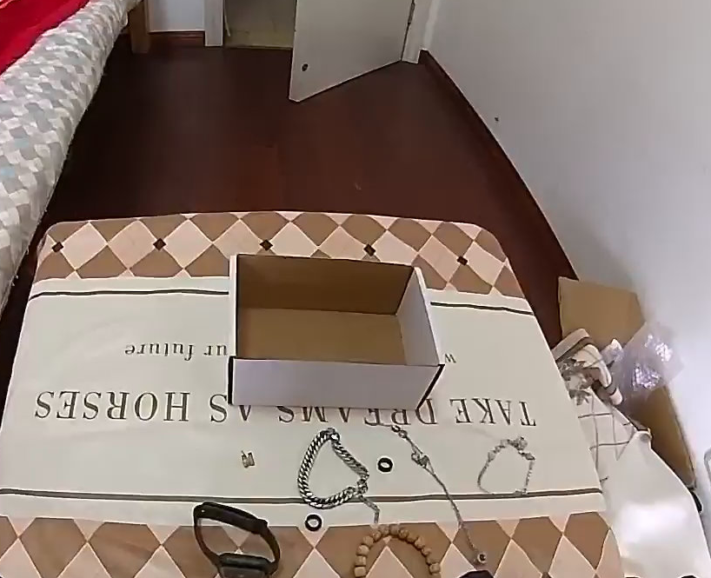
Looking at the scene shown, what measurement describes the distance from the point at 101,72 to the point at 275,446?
1001 mm

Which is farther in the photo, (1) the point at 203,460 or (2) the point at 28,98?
(2) the point at 28,98

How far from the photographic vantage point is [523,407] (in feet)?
1.75

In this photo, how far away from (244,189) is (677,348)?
1127mm

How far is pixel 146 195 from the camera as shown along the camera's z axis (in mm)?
1342

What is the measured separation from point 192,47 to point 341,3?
2.461 ft

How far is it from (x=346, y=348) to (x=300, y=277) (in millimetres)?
83

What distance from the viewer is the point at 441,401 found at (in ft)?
1.68

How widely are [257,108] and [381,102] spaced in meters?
0.48

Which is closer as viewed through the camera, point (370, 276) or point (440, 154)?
point (370, 276)

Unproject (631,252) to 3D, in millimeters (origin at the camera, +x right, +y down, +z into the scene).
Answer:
(654, -120, 1144)

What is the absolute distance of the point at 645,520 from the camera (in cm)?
75.2

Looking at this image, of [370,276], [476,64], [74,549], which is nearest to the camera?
[74,549]

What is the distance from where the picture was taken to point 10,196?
607mm

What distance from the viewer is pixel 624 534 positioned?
28.91 inches

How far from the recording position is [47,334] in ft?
1.53

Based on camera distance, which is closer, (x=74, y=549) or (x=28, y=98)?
(x=74, y=549)

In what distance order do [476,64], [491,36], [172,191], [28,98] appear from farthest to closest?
[476,64] > [491,36] > [172,191] > [28,98]

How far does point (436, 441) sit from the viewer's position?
0.48 metres

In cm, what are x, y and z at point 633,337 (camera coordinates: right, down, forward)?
(58.7, 6.4, 101.2)

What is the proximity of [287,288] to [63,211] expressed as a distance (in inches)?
39.98

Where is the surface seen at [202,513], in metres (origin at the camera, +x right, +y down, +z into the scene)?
(-0.116, 0.173, 0.374)

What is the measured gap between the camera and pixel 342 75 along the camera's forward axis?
2.00m
